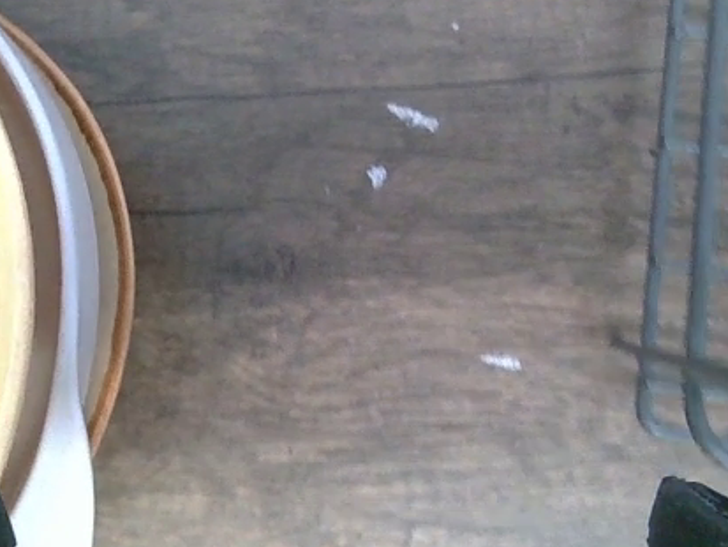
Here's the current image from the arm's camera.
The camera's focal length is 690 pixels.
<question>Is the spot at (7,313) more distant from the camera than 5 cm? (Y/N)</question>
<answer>Y</answer>
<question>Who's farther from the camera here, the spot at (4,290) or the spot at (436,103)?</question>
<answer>the spot at (436,103)</answer>
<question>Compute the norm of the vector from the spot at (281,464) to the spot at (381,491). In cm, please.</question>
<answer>2.7 cm</answer>
